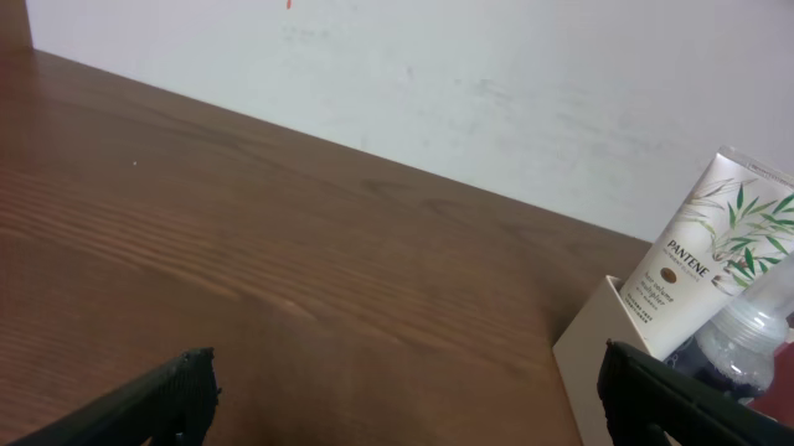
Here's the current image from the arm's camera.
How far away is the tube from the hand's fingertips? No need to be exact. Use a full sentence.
The straight-line distance between the gripper tips and the tube is 25 cm.
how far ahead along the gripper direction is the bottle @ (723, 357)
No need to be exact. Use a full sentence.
The bottle @ (723, 357) lies ahead of the gripper tips, along the gripper axis, by 13 cm.
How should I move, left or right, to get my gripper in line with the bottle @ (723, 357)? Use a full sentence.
For alignment with the bottle @ (723, 357), the direction of travel is right.
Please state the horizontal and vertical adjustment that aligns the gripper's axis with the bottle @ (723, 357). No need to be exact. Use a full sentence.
To center the bottle @ (723, 357) on the tool axis, the gripper moves 21 cm right and 12 cm down.
